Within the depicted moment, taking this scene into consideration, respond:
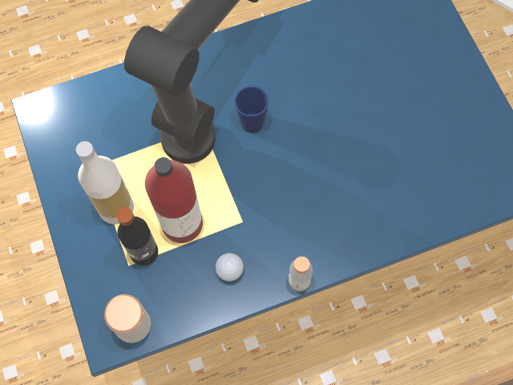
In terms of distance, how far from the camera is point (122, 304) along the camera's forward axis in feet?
4.763

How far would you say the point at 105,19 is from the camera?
8.674 ft

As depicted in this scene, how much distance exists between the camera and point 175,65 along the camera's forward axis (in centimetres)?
129.7

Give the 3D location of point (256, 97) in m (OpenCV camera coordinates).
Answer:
(0.001, -0.205, 1.655)

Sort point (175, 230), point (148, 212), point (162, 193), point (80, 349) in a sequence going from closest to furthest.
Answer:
point (162, 193)
point (175, 230)
point (148, 212)
point (80, 349)

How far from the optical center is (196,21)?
4.498 feet

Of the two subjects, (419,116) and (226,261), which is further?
(419,116)

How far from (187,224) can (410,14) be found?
0.750 m

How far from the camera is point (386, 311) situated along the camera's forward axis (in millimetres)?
2260

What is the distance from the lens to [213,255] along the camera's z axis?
1.598 m

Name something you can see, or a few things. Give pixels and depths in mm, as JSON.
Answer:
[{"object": "bottle", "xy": [174, 200], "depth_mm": 1386}, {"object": "can", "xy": [127, 318], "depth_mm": 1442}]

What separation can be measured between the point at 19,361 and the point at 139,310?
0.945 metres

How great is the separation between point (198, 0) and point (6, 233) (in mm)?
1270

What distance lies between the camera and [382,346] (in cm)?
222.2

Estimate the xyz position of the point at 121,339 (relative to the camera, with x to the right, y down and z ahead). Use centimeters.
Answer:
(-27.0, 29.4, 153.2)

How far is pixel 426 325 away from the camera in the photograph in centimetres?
224.3

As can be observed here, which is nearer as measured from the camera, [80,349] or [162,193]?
[162,193]

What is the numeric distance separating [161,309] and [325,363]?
0.799 m
